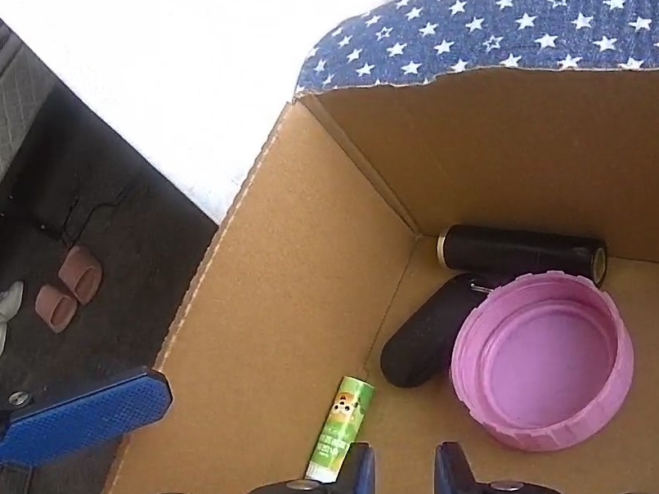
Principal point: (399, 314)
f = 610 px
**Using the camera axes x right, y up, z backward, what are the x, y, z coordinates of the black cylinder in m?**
(0.035, 0.029, -0.279)

